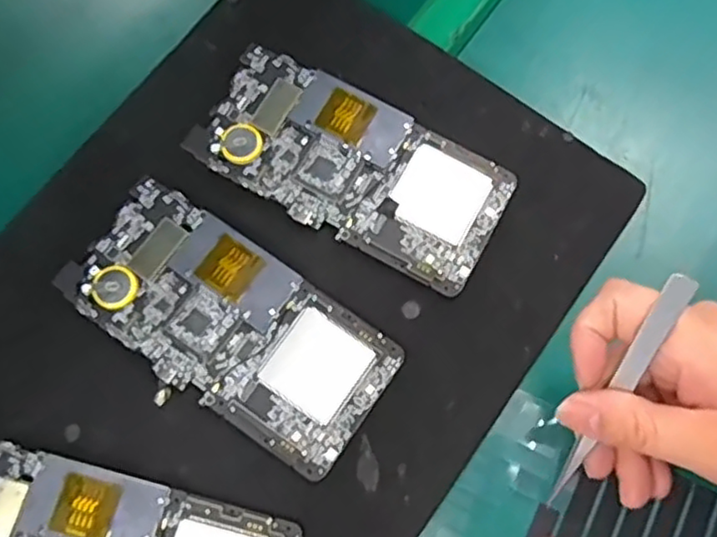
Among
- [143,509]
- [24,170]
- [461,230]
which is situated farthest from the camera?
[24,170]

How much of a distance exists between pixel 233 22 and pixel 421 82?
0.344ft

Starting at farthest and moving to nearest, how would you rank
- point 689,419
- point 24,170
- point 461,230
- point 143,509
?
point 24,170 → point 461,230 → point 143,509 → point 689,419

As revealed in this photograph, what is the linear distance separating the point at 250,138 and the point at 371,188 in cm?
6.5

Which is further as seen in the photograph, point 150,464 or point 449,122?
point 449,122

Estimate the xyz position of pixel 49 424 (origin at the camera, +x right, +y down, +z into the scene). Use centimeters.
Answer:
(-14.0, 7.1, 30.9)

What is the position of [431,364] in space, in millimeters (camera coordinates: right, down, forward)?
(35, 46, 315)

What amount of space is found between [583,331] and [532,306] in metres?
0.06

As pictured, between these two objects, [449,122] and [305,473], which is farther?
[449,122]

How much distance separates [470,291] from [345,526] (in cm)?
12.4

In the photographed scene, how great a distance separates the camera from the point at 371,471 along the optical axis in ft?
1.00

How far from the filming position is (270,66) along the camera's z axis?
34.7 cm

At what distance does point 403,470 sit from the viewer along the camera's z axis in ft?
1.00

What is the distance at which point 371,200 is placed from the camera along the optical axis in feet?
1.09

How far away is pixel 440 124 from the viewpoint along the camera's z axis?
345 millimetres

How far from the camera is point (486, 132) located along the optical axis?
0.34m

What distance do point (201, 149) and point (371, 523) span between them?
0.20 meters

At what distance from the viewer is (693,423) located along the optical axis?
9.69 inches

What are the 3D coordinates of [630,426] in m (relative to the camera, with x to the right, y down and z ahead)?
(0.106, 0.062, 0.255)

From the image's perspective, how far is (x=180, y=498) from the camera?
0.980 ft

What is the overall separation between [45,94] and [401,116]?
63.1 cm

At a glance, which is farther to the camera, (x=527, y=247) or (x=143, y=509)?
(x=527, y=247)

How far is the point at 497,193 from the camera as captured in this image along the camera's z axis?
334 millimetres
